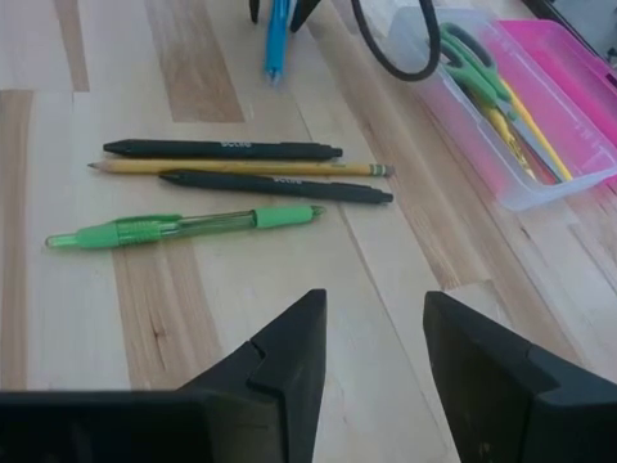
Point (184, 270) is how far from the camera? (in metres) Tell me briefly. Estimated at 0.216 m.
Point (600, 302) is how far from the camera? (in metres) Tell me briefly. Estimated at 0.296 m.
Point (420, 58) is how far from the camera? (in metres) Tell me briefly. Estimated at 0.351 m.
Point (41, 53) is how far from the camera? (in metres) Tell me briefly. Estimated at 0.267 m.
